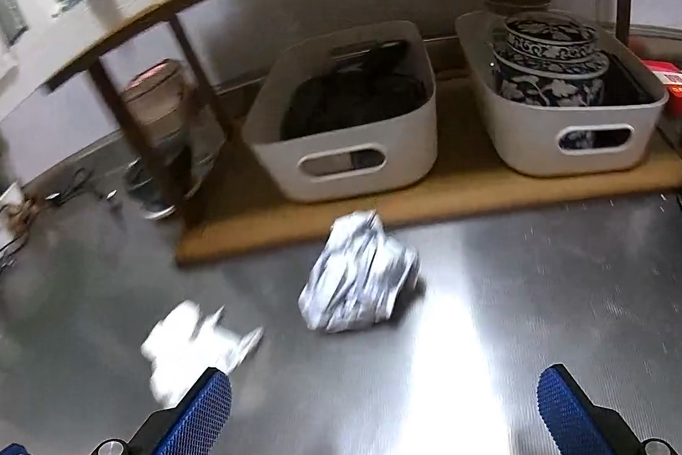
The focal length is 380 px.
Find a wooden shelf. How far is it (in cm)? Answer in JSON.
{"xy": [444, 202], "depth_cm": 26.3}
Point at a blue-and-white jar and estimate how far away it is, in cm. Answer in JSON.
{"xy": [553, 56], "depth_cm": 19.2}
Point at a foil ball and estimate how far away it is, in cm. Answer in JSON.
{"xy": [360, 276], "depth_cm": 19.8}
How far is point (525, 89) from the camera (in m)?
0.215
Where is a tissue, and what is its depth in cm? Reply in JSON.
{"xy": [192, 345], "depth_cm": 21.9}
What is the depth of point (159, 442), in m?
0.070
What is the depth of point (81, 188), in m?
0.469
